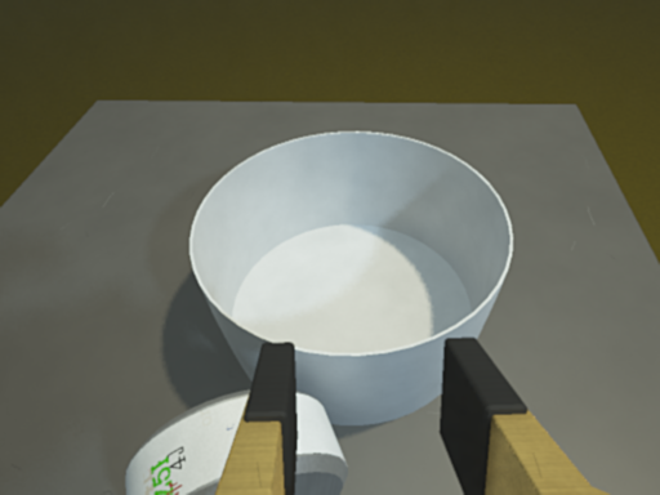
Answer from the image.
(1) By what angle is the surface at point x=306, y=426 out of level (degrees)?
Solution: 47
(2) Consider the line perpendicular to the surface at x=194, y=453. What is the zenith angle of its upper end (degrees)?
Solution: 11
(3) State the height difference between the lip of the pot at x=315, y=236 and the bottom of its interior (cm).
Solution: 7.7
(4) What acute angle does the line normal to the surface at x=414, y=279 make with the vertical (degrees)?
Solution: 0
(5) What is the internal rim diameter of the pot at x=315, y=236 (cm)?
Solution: 16.3
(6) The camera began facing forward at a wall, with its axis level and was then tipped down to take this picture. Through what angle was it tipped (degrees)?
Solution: 46
